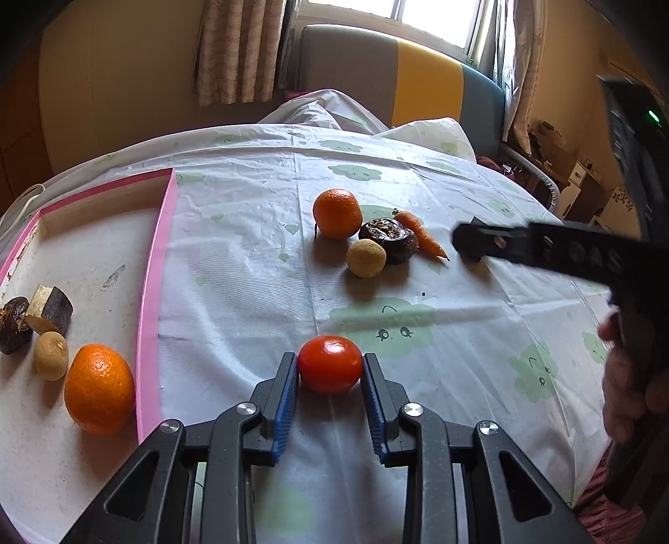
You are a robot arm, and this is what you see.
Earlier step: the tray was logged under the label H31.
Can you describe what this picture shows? A black gripper is closing around an item on a white patterned sheet, with a few pieces of food or toy food further back, a pink-edged tray to the left and a window behind.
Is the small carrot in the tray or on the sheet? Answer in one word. Sheet
In this picture, how far from the camera is the pink tray located at 157,293? 12.7 centimeters
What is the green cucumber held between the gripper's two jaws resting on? The thing between the jaws is a round red tomato, not a green cucumber.
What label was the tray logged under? Label H31
Report the depth value at point 436,299. 16.9 centimeters
Which of the tomato located at 330,364 and the dark wrinkled fruit located at 388,241 is the camera farther from? The dark wrinkled fruit
Would the cloth located at 250,258 be farther from the viewpoint than the carrot located at 422,236? True or false? False
